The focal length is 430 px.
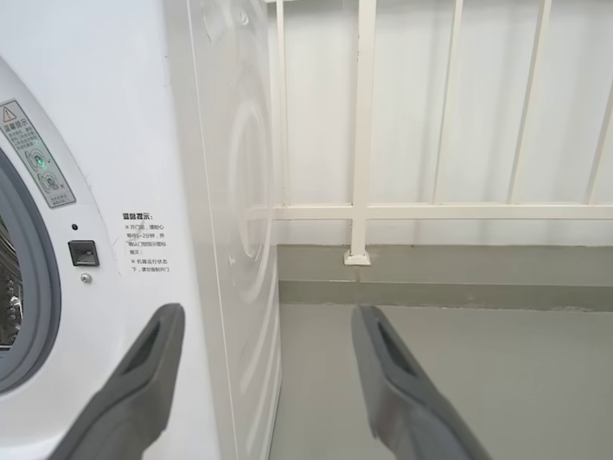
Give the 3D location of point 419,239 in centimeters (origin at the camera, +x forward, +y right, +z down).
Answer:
(141.7, 35.3, 3.6)

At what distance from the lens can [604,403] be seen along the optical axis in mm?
830

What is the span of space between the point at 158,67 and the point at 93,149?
7.1 cm

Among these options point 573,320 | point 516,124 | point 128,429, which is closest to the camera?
point 128,429

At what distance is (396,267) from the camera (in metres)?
1.262

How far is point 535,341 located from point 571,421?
0.266 m

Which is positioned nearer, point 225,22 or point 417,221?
point 225,22

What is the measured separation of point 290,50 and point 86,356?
1.071 metres

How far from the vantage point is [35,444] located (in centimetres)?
39.6

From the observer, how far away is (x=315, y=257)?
4.434 ft

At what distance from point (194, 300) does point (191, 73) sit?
162mm

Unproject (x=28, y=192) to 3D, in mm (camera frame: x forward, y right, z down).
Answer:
(315, -219, -31)

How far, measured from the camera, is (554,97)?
121.8 cm

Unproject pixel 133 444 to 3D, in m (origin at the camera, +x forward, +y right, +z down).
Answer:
(0.069, -0.031, 0.038)

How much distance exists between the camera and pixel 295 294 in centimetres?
120.3

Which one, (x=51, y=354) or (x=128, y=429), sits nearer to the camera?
(x=128, y=429)

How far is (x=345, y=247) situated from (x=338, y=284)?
237 mm

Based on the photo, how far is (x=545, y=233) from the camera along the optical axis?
138.3 cm

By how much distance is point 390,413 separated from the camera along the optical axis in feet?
0.262

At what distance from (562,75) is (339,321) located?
0.846m

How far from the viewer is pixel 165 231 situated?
29.6 centimetres

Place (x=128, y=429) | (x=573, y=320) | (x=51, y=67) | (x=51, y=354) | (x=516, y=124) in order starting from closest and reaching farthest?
(x=128, y=429)
(x=51, y=67)
(x=51, y=354)
(x=573, y=320)
(x=516, y=124)

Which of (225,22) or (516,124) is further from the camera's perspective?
(516,124)
